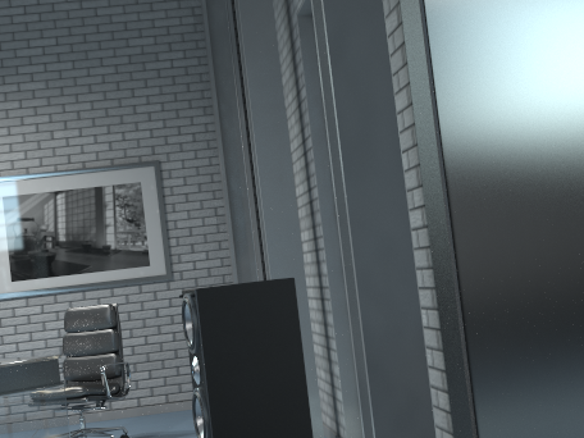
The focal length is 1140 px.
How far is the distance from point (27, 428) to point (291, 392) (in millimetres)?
4193

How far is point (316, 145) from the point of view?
6372 mm

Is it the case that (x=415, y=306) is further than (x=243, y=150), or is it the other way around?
(x=243, y=150)

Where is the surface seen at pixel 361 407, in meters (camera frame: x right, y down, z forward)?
(0.24, 0.65, 3.91)

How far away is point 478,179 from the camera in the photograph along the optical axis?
977 millimetres

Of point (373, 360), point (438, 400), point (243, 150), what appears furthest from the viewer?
point (243, 150)

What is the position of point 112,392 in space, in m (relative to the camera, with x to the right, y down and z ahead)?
(-1.22, 1.18, 7.68)

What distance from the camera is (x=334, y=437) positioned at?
670cm

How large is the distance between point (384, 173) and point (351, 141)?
15 cm

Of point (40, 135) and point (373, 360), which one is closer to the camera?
point (373, 360)

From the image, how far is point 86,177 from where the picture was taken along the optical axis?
9479 millimetres

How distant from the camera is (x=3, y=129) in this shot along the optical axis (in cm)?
944

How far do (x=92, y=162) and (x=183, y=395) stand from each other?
2.10m

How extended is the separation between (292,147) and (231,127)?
91.0 inches

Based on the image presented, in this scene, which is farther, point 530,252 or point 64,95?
point 64,95

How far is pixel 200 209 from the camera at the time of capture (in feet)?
31.5

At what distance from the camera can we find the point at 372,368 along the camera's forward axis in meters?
3.71

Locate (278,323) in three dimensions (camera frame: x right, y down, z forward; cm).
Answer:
(-3, 24, 266)

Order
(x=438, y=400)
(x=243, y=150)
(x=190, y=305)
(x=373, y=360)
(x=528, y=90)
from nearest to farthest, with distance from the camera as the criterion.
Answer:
(x=528, y=90), (x=190, y=305), (x=373, y=360), (x=438, y=400), (x=243, y=150)

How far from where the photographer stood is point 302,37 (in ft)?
21.0

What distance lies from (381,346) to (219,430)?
1206 millimetres

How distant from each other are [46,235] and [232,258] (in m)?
1.57

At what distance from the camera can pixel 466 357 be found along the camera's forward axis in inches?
42.4
